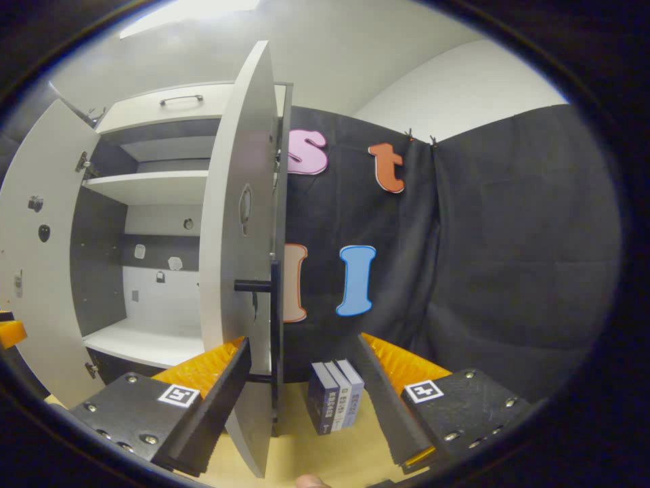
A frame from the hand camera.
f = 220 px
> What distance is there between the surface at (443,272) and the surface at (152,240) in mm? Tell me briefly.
Measured in 3D, the distance from the surface at (443,272) to the surface at (152,240) is 1113 mm.
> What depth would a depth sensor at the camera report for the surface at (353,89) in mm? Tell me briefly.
The camera is separated from the surface at (353,89) by 1652 mm.
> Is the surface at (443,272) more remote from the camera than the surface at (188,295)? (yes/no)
Yes.
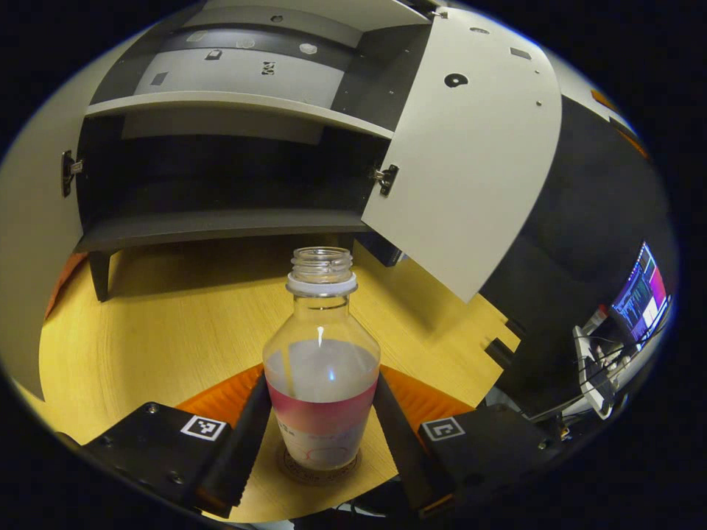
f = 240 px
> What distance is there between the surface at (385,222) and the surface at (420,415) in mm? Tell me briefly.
Measured in 3D, the distance from the surface at (385,222) to the surface at (420,415) is 303 mm.
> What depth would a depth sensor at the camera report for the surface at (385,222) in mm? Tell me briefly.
The camera is separated from the surface at (385,222) by 344 mm.
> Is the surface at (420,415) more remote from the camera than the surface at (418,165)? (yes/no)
No.
